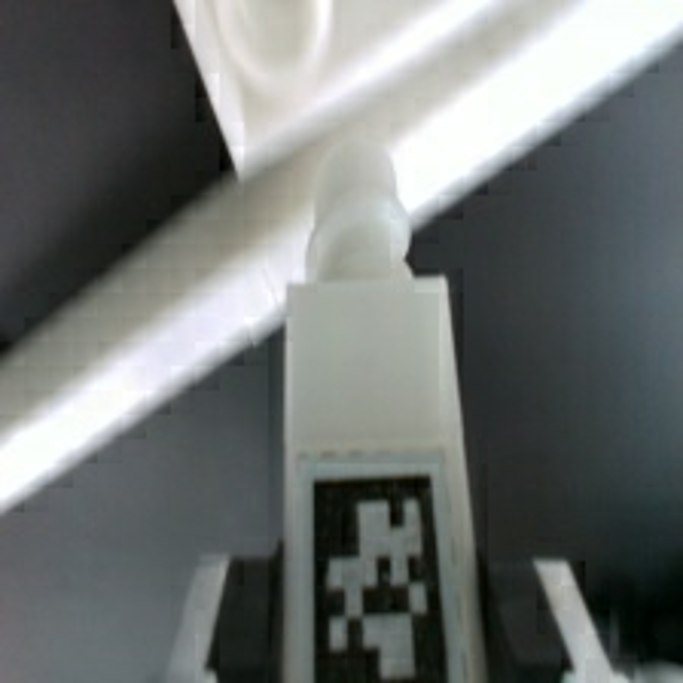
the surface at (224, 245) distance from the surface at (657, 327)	23 centimeters
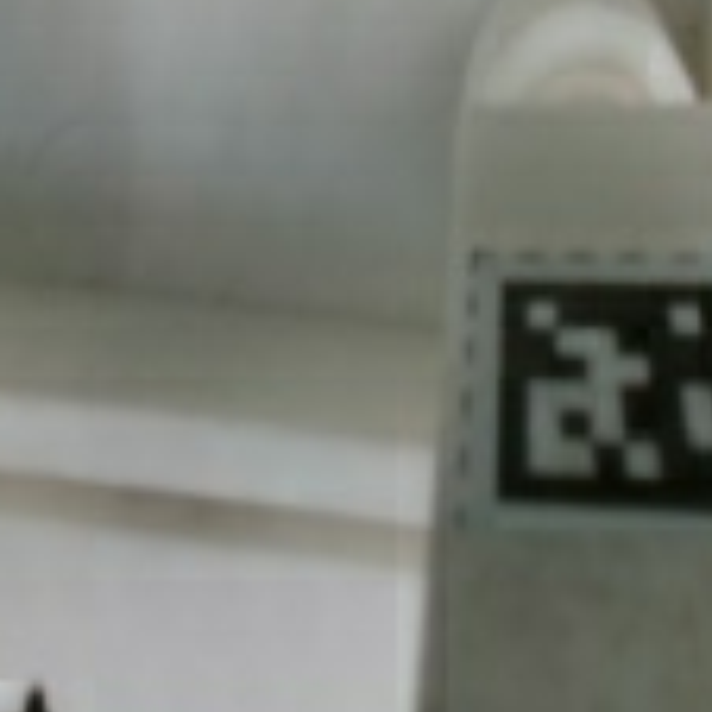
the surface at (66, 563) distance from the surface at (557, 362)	9 centimeters
